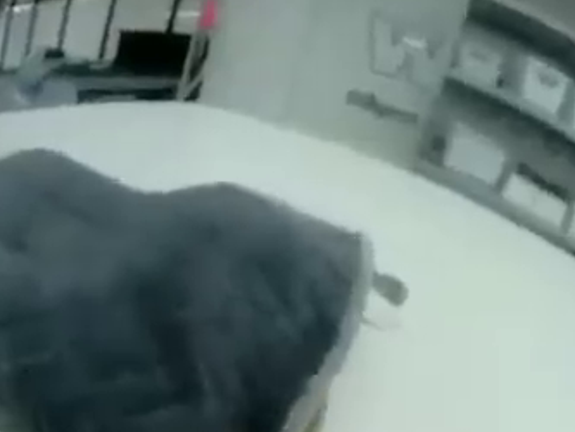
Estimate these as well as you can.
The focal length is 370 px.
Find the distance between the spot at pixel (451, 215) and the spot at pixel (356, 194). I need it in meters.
0.22
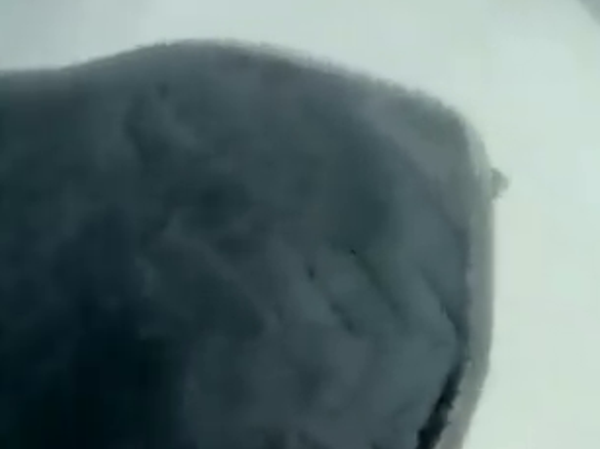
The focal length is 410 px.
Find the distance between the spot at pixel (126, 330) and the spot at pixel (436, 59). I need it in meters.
0.25
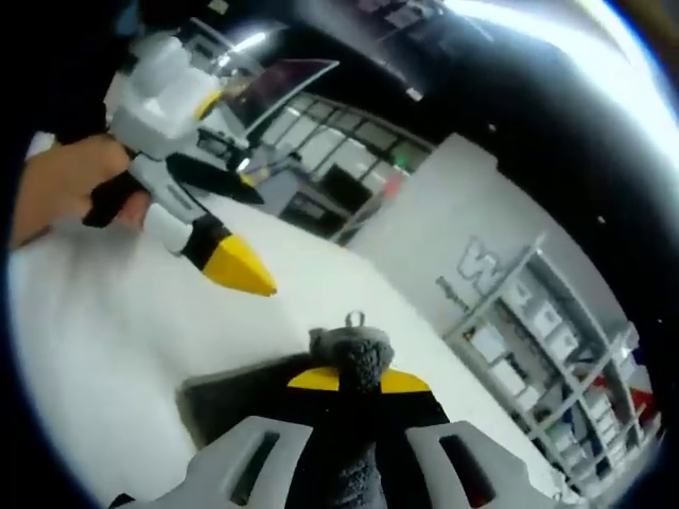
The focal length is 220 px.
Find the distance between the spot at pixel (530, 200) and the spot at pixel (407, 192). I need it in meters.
1.67
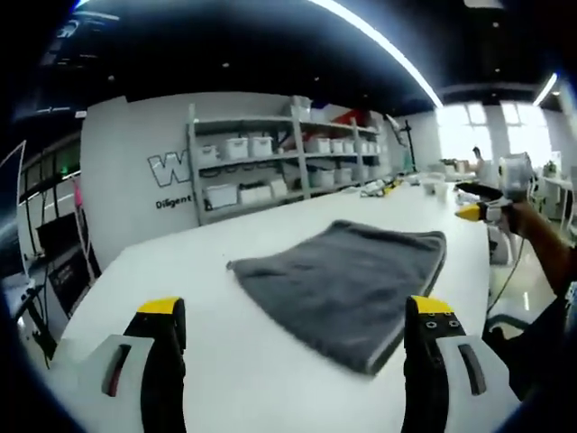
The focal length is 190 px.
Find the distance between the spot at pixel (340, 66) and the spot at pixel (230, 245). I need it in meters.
3.40
